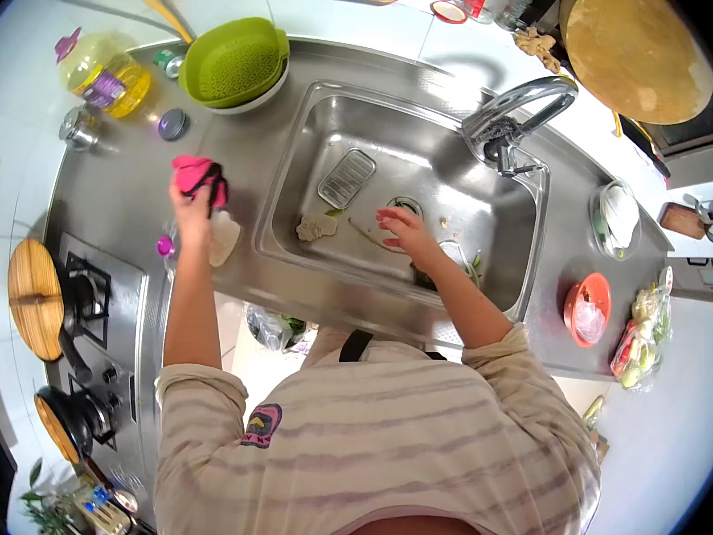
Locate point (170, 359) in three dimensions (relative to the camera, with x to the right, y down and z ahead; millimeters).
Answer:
(-262, 131, 308)

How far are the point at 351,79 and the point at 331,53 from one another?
0.349 ft

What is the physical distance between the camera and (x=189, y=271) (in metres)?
0.346

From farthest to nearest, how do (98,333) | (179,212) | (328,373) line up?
(98,333) → (179,212) → (328,373)

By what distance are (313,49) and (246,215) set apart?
466mm

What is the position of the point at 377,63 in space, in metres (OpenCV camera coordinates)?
(0.058, -0.476, 0.515)

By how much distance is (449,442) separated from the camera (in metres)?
0.186

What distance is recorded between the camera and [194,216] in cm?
36.9

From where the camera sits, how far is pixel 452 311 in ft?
1.348

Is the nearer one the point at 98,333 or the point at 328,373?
the point at 328,373

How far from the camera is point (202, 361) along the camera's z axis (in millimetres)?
325

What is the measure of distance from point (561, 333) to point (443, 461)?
595 mm

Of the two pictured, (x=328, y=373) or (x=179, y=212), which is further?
(x=179, y=212)

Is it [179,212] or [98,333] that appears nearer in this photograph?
[179,212]

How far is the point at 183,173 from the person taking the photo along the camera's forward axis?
37.4 cm

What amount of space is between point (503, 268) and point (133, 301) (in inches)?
36.90

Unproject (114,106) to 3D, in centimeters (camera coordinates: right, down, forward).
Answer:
(-63.9, -43.9, 41.8)

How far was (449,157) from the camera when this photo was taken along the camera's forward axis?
65.8cm

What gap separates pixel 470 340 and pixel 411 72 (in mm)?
582

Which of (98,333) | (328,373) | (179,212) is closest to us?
(328,373)

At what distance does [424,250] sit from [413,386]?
225mm

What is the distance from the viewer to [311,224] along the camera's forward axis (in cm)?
71.4

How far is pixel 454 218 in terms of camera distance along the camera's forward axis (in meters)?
0.749
